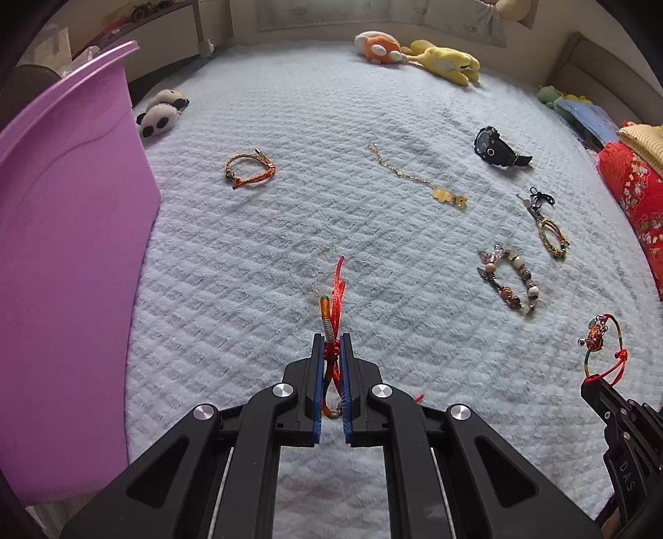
Prompt: whats closer to the camera the surface at (205, 261) or the surface at (198, 122)
Response: surface at (205, 261)

Prompt: whats closer to the camera the surface at (209, 193) or the surface at (543, 361)
Response: surface at (543, 361)

Prompt: whats closer to the camera the surface at (160, 243) or the surface at (436, 387)
Response: surface at (436, 387)

Prompt: Compute the depth of the surface at (222, 144) in camera coordinates. Report lengths in inches. Leave out the unit.
Response: 11.0

Prompt: In three-dimensional space, how far apart are the surface at (198, 122) and the surface at (436, 387) in inches? Leave out the unit.
Response: 18.4

